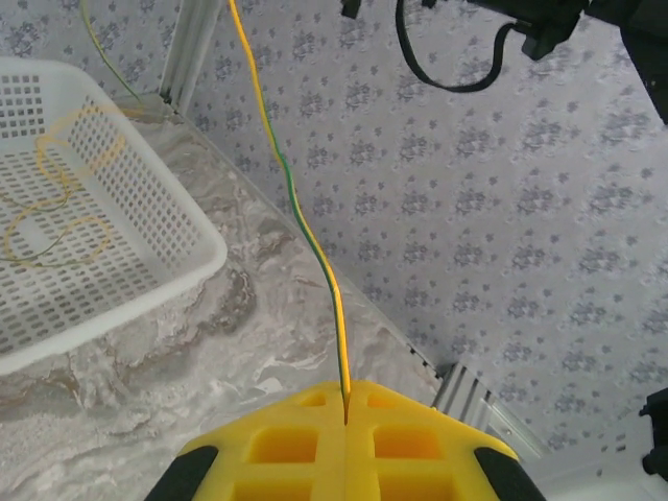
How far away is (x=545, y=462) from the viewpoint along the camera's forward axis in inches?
13.58

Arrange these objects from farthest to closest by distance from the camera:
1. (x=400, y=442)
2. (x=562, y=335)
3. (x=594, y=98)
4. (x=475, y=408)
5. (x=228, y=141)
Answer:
(x=228, y=141) > (x=475, y=408) > (x=562, y=335) > (x=594, y=98) > (x=400, y=442)

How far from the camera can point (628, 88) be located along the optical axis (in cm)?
45.1

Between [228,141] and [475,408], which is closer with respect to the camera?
[475,408]

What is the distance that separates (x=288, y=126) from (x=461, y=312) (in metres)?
0.430

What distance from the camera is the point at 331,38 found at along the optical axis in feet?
1.957

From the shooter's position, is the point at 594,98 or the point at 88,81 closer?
the point at 594,98

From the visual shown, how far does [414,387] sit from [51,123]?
639mm

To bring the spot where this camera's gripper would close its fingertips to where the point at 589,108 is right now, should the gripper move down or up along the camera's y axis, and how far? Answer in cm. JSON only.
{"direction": "up", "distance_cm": 20.3}

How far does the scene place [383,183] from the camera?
65.5 centimetres

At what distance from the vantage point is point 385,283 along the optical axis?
2.421ft

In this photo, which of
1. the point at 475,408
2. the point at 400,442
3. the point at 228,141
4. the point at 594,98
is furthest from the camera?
the point at 228,141

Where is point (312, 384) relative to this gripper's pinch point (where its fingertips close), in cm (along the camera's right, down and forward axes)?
(-3.7, 14.4, 45.7)

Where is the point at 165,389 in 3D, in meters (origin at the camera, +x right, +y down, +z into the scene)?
(-0.193, 0.154, 0.451)

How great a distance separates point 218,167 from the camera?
70.3cm

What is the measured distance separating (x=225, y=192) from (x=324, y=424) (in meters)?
0.645

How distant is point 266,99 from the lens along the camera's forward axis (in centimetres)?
70.0

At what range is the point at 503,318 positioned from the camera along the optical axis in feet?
2.128

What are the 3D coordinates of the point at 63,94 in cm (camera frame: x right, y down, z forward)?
(-35.5, -20.2, 52.1)

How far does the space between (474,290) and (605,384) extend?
23.4cm

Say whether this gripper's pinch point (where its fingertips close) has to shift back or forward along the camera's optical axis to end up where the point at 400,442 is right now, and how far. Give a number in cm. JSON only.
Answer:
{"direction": "back", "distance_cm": 2.1}

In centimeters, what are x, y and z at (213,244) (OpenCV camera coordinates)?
(-14.5, -0.7, 47.2)

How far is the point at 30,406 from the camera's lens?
0.382 metres

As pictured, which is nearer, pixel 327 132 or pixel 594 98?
pixel 594 98

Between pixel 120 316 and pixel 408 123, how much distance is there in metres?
0.447

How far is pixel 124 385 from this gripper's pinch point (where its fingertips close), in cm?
42.5

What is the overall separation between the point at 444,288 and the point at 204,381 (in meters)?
0.399
